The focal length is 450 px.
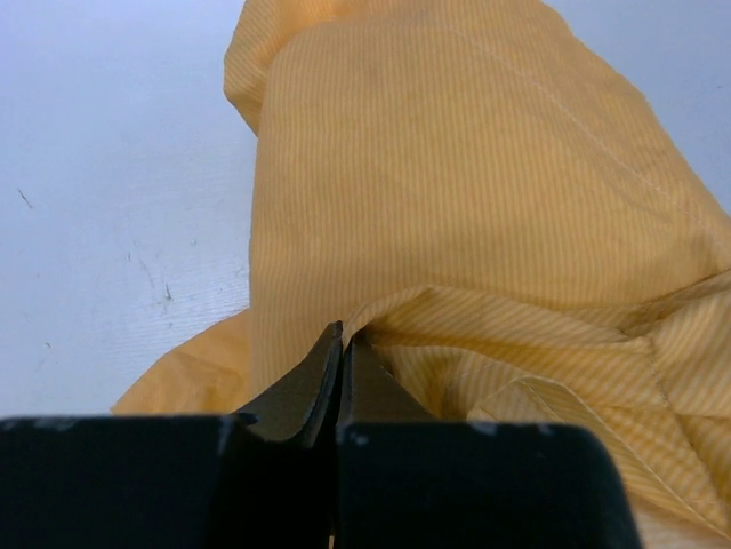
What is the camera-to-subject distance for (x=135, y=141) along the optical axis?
37.2cm

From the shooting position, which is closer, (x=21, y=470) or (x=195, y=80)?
(x=21, y=470)

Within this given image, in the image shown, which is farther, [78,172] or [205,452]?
[78,172]

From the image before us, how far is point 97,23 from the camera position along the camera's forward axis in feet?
1.237

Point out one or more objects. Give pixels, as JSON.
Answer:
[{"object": "pillowcase", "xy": [457, 195]}]

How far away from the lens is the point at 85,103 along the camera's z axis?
0.370 meters

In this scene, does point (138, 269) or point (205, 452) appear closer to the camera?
point (205, 452)

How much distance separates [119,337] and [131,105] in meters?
0.191

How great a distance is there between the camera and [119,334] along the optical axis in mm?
359

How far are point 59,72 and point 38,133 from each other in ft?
0.176

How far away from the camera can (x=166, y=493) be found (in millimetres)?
31

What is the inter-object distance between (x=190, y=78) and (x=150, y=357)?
234 millimetres

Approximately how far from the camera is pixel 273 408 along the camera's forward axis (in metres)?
0.081

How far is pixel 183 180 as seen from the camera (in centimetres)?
37.5

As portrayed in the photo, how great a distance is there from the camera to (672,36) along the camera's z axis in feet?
1.446

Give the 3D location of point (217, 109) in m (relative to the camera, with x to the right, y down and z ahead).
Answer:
(-0.123, -0.144, 0.383)

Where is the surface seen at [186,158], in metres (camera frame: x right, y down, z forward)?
(-0.147, -0.100, 0.377)

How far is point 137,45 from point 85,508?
0.443 m
